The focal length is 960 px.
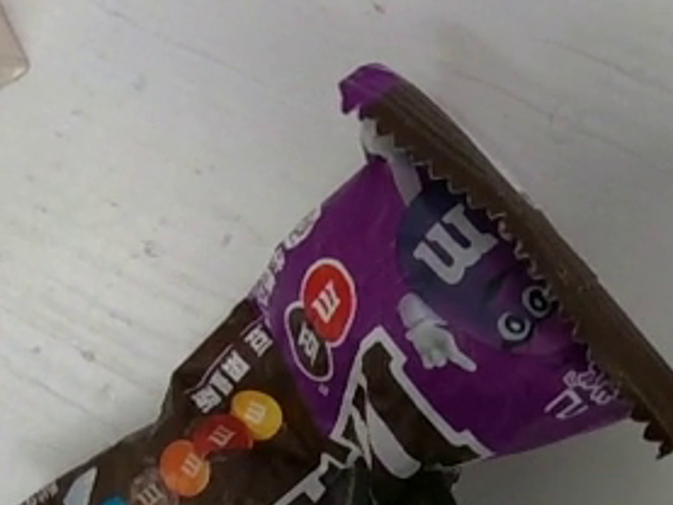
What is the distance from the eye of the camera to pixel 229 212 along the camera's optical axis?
0.162 m

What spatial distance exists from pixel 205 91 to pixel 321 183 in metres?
0.025

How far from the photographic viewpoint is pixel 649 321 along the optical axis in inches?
5.45

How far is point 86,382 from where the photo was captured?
17.4 centimetres

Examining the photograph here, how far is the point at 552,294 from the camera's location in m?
0.113

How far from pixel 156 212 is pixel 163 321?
0.019 metres

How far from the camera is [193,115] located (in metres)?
0.164

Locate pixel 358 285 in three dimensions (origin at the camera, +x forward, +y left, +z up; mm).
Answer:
(125, -3, -4)

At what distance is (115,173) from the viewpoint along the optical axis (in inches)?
6.69

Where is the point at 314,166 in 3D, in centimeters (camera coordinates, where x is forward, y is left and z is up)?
(15.7, 0.3, 1.3)

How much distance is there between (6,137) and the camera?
17.8 centimetres

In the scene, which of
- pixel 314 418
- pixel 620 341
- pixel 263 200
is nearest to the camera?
pixel 620 341

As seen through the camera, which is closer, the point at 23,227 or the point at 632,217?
the point at 632,217

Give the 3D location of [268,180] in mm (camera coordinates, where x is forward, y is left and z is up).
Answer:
(160, 11, 11)

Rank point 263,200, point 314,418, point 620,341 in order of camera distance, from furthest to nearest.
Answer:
point 263,200 > point 314,418 > point 620,341

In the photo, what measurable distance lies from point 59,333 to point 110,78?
1.78 inches

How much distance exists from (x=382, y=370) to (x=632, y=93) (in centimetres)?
5.5

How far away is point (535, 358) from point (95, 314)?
0.289ft

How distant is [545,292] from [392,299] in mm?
20

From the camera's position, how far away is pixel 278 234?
0.523 feet

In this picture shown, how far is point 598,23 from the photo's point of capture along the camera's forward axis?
140mm

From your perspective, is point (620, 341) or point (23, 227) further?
point (23, 227)
